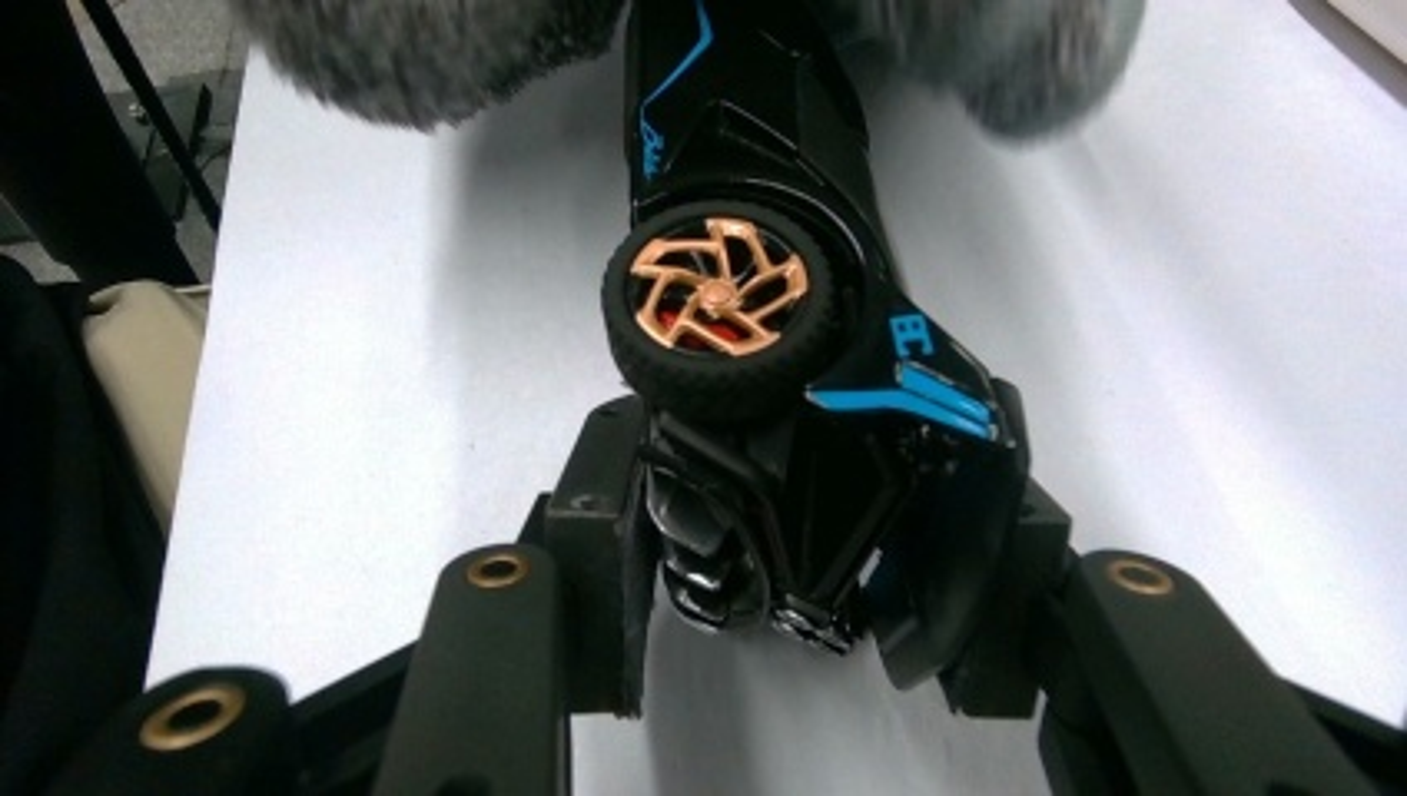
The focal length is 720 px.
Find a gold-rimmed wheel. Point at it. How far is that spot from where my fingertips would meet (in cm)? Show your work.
Where the fingertips would meet: at (759, 439), depth ≈ 11.2 cm
Gold-rimmed wheel: at (721, 280), depth ≈ 6.1 cm
Ahead = object depth - fingertip depth = 6.1 - 11.2 = -5.1 cm
Right of the fingertips ≈ -0.7 cm
Down from the fingertips ≈ -1.7 cm
Distance = √(ahead² + right² + down²) = √((-5.1)² + (-0.7)² + (-1.7)²) = 5.4 cm
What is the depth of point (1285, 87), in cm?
17.7
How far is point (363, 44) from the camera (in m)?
0.12
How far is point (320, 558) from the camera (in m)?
0.12
